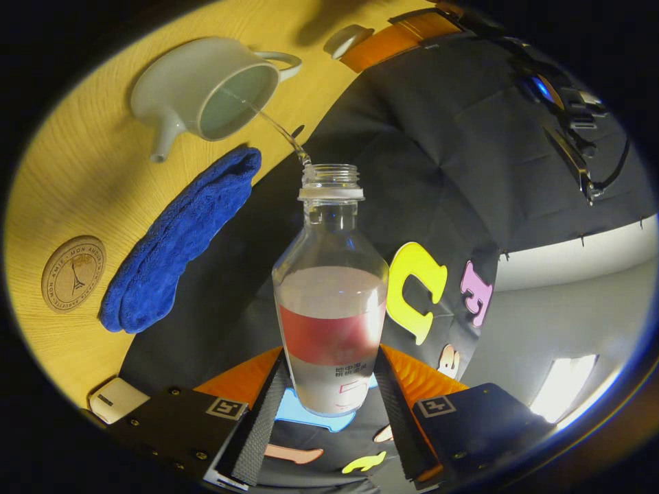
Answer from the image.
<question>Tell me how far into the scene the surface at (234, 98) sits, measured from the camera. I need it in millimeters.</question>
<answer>about 101 mm</answer>
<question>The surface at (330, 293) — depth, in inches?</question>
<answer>about 3.3 in</answer>
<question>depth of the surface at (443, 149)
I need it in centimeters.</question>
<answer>about 72.4 cm</answer>
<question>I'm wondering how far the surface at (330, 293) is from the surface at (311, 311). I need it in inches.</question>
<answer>about 0.5 in</answer>
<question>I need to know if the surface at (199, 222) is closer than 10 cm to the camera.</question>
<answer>no</answer>
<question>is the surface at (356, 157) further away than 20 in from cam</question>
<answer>yes</answer>
